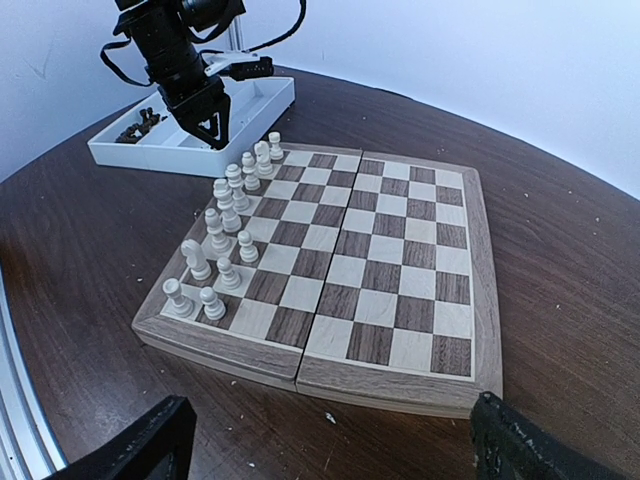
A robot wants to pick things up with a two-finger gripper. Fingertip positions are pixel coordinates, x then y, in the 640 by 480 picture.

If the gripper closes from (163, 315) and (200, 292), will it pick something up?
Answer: Yes

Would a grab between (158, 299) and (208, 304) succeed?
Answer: Yes

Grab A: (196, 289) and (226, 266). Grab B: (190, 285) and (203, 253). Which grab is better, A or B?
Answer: B

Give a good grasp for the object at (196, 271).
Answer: [[178, 268], [219, 268]]

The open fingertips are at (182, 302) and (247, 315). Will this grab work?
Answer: No

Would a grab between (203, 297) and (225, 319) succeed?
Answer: Yes

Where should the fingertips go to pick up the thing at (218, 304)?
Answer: [[214, 330], [215, 285]]

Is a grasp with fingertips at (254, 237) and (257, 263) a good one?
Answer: Yes

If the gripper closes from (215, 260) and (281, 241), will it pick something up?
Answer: No

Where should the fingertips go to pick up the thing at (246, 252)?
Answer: [[234, 254], [262, 249]]

